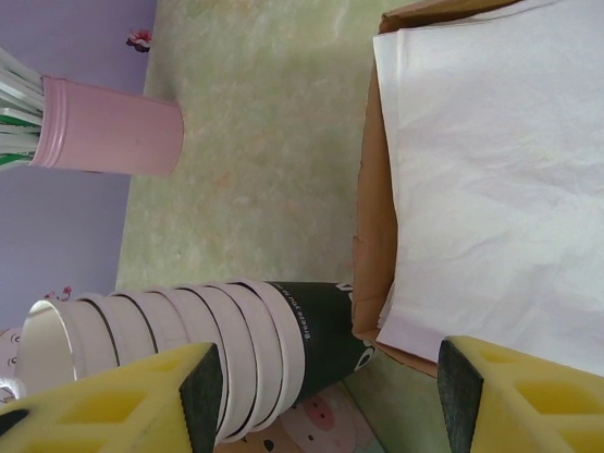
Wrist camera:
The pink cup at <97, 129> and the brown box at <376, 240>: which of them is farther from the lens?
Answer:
the pink cup
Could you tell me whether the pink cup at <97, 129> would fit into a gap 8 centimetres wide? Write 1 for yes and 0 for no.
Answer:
0
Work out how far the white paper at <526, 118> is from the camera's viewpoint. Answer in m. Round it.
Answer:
0.22 metres
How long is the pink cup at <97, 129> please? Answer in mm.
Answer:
152 millimetres
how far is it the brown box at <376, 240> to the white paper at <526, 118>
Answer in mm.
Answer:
112 millimetres
